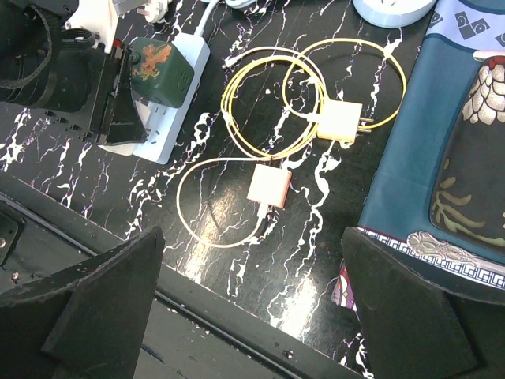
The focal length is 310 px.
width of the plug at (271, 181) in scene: 4.2cm
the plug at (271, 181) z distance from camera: 35.2cm
